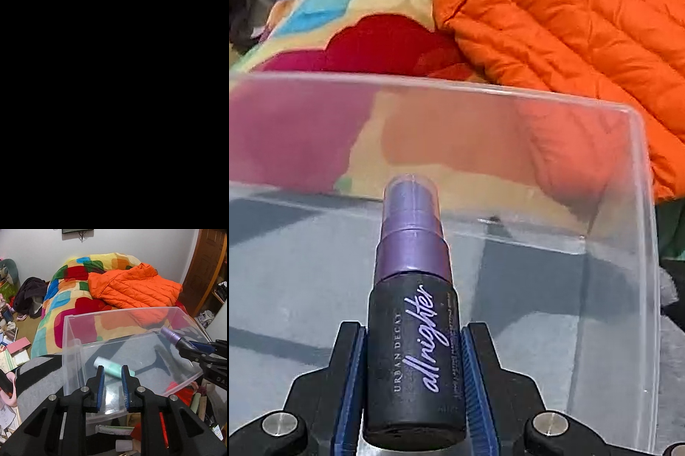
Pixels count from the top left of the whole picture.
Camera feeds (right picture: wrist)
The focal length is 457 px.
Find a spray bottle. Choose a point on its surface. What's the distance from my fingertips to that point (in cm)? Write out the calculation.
Where the fingertips would meet: pixel (410, 352), depth ≈ 12.9 cm
Spray bottle: pixel (414, 328), depth ≈ 11.2 cm
Ahead = object depth - fingertip depth = 11.2 - 12.9 = -1.7 cm
Right of the fingertips ≈ 0.1 cm
Down from the fingertips ≈ -1.1 cm
Total distance = √(ahead² + right² + down²) = √((-1.7)² + 0.1² + (-1.1)²) = 2.0 cm
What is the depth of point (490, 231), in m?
0.216
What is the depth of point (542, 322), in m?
0.184
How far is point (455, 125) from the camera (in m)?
0.184
